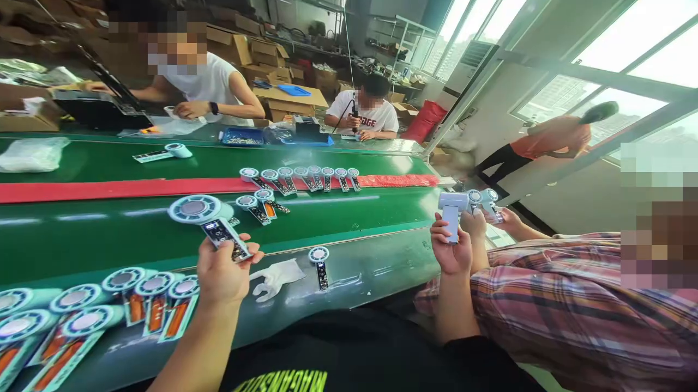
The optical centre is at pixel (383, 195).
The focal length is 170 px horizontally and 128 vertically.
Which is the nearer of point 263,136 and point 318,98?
point 263,136

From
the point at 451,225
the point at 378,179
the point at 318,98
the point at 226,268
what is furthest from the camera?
the point at 318,98

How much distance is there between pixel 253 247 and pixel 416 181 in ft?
2.862

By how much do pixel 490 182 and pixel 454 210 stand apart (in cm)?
259.7

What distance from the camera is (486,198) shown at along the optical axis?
1.895 feet

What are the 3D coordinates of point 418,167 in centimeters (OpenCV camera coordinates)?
(26.9, -29.0, 132.1)

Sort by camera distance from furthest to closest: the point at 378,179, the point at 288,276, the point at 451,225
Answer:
the point at 378,179 → the point at 288,276 → the point at 451,225

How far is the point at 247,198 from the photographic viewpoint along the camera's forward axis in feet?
2.124

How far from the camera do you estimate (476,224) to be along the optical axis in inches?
18.98

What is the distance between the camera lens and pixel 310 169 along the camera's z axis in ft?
2.602

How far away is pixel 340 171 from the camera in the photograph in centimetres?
82.5

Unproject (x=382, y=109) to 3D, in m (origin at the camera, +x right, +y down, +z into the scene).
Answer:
(-0.010, -0.787, 1.178)

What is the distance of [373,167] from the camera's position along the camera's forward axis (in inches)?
73.72

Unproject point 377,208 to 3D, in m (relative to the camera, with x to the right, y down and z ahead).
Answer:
(-0.027, 0.080, 0.801)

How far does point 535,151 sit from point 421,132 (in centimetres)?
160.9

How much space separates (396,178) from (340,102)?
790mm

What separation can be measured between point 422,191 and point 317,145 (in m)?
0.738

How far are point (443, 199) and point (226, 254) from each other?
397mm

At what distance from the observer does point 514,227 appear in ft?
1.797

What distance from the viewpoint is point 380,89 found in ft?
3.167

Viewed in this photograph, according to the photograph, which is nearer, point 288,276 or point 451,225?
point 451,225

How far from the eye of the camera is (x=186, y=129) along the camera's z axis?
806 millimetres
